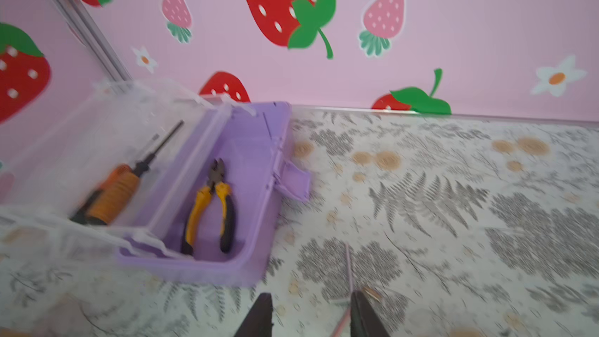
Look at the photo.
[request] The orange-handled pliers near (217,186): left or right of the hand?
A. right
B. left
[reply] B
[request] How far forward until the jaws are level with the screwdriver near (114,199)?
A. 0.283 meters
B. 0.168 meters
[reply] B
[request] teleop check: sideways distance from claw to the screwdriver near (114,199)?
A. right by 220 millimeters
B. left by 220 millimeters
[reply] B
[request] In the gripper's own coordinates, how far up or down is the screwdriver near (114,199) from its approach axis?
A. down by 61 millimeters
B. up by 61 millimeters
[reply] A
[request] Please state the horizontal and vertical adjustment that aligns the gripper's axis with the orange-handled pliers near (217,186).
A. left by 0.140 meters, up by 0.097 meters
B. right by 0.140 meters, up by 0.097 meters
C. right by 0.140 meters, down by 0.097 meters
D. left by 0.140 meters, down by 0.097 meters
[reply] D
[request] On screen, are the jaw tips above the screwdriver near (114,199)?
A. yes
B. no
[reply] B
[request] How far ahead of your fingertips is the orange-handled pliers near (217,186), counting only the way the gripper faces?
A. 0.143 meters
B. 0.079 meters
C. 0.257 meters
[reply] C
